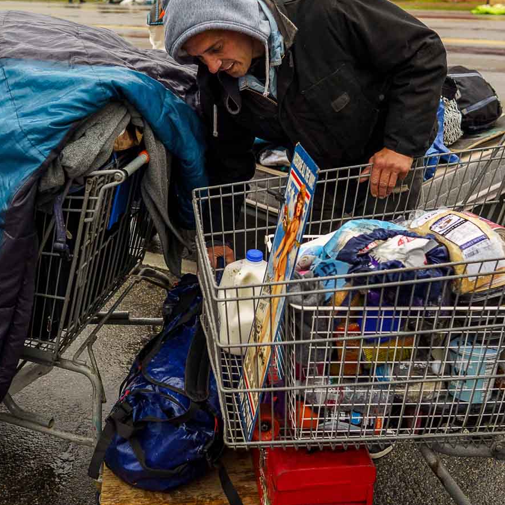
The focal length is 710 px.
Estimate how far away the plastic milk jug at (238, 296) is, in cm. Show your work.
Edges: (255, 249), (230, 353)
Actual span ≈ 35.0 cm
Span in pixels = √((255 - 230)² + (353 - 249)²) = 107 px
Distance from the camera = focal length · actual span / span in pixels = 710 · 35.0 / 107 = 232.2 cm
